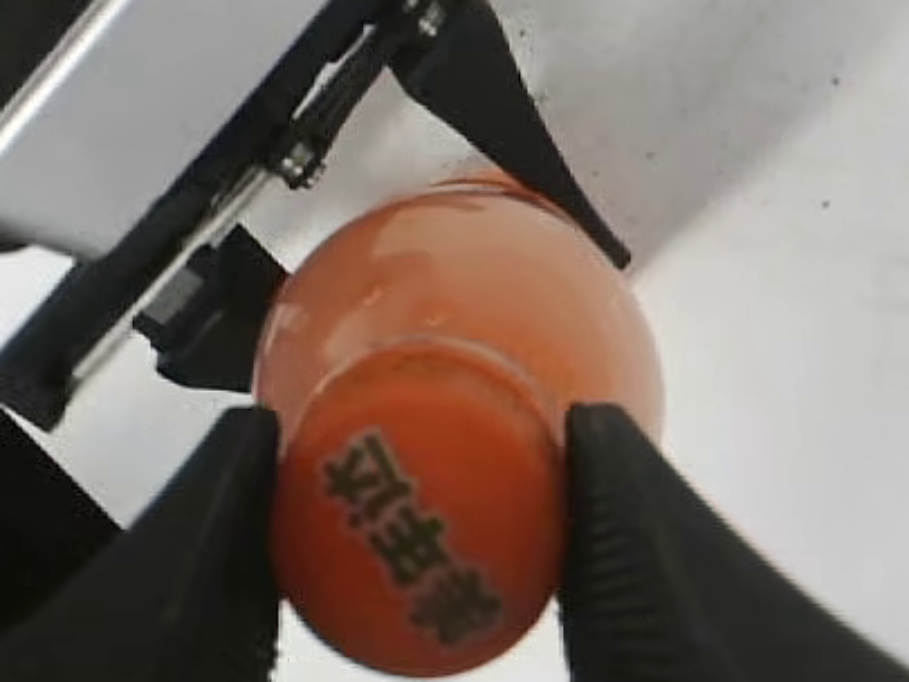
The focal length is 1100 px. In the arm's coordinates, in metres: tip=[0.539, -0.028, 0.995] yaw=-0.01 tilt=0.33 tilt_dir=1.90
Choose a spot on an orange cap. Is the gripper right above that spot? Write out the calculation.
Orange cap: pixel (425, 535)
Where the gripper would land: (425, 492)
Gap right in the image ~ 0.001 m
Gap up in the image ~ 0.002 m
Image right, in the arm's axes = (cos(yaw), sin(yaw)) = (cos(-0.01), sin(-0.01)) = (1.000, -0.010)
Image up, in the arm's axes = (-sin(yaw), cos(yaw)) = (0.010, 1.000)
Move = gap right * image right + gap up * image up = 0.001 * (1.000, -0.010) + 0.002 * (0.010, 1.000) = (0.001, 0.002) m
Target = tip + move = (0.539, -0.028) + (0.001, 0.002) = (0.540, -0.026) m
Length of the move = sqrt(0.001**2 + 0.002**2) = 0.002 m
Lined up (within 0.02 m)? 0.002 < 0.02, so yes
